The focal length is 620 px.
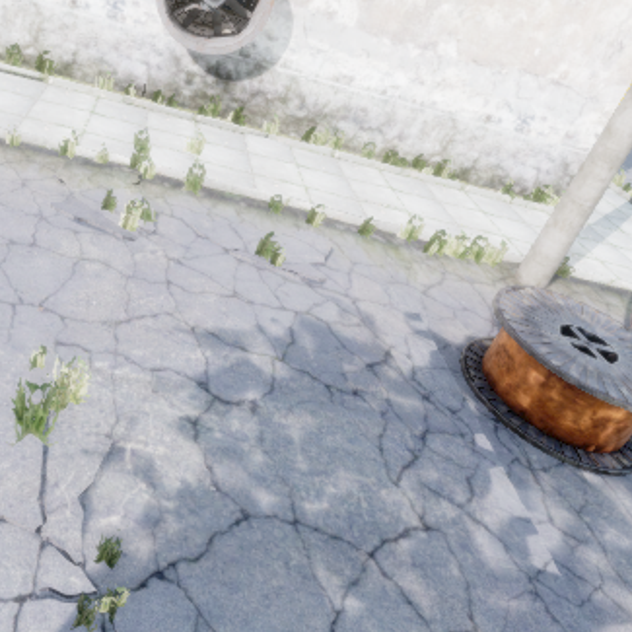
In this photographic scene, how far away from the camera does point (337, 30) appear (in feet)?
39.5

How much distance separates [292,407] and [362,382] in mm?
1061

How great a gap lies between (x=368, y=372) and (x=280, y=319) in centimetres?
112

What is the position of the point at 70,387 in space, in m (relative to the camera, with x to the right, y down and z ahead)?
(-2.08, 0.60, 5.11)

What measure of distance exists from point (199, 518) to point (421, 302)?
505cm

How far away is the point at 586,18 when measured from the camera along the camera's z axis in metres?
12.9

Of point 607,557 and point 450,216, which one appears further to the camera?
point 450,216

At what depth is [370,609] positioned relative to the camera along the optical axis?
4900 mm

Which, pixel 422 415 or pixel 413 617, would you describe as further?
pixel 422 415

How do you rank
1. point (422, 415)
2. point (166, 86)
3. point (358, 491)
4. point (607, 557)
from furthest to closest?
point (166, 86) > point (422, 415) > point (607, 557) > point (358, 491)

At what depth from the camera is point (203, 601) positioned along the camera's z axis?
4.37 m

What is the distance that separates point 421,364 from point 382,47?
762cm

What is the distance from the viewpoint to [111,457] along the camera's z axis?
4.91 meters

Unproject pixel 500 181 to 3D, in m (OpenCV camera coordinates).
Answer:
(4.06, -3.17, 14.86)

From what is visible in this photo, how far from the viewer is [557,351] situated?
23.7 feet

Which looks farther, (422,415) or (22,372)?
(422,415)

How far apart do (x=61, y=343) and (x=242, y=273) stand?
9.13 ft

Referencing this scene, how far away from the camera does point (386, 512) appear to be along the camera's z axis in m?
5.68

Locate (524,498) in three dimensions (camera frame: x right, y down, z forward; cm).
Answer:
(182, 160, 654)

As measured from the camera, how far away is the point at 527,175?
1489 cm

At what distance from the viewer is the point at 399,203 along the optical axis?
39.2 feet

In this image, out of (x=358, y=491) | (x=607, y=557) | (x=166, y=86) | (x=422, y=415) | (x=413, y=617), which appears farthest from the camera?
(x=166, y=86)

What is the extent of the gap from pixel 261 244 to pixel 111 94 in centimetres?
553
